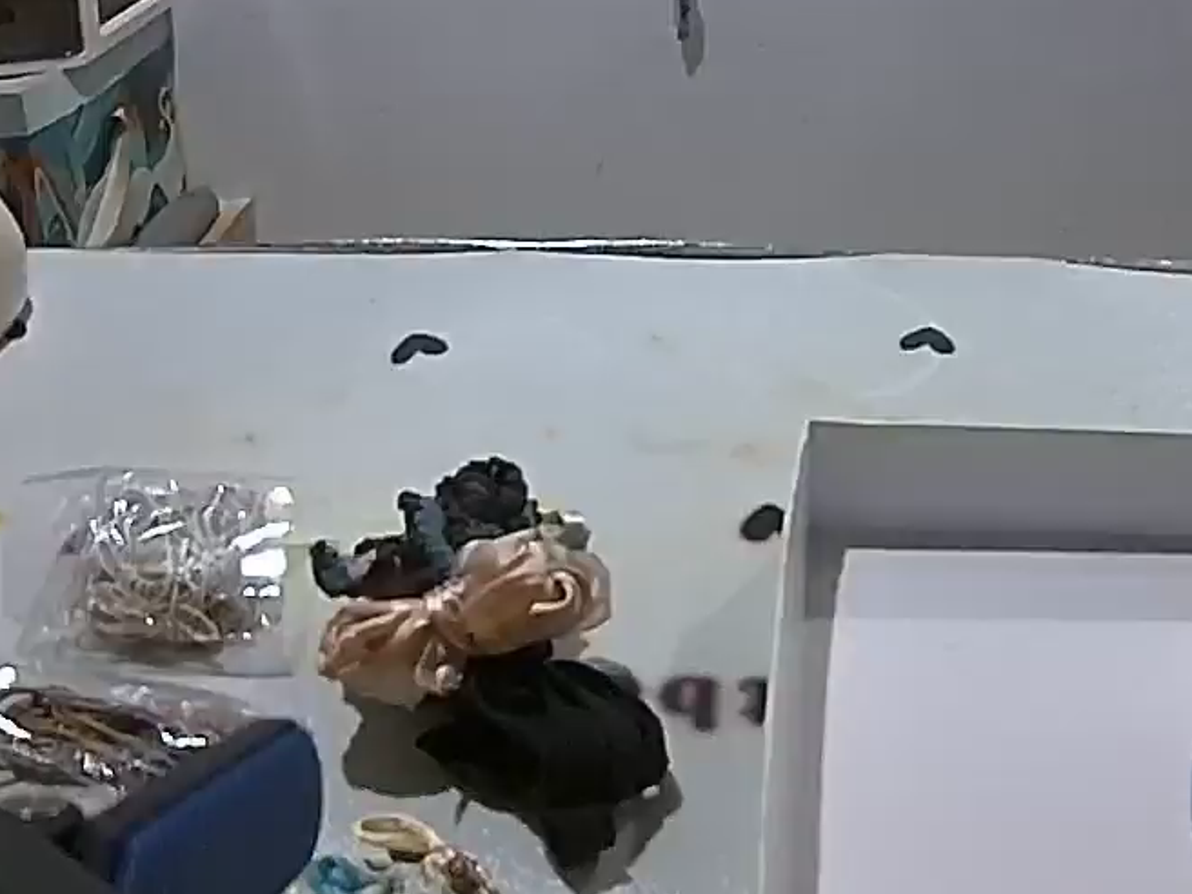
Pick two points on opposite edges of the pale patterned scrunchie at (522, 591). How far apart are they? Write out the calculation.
Actual size ≈ 9.9 cm
Edges: (328, 678), (597, 557)
Apparent size = √((597 − 328)² + (678 − 557)²) = 295 px
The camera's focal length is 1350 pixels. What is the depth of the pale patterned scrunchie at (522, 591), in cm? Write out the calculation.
Distance from the camera = focal length × actual size / apparent size = 1350 × 9.9 / 295 = 45.3 cm
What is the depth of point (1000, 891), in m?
0.40
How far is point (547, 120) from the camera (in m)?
1.37
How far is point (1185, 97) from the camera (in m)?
1.34
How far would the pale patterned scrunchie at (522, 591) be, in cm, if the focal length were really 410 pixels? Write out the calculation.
Distance from the camera = focal length × actual size / apparent size = 410 × 9.9 / 295 = 13.8 cm
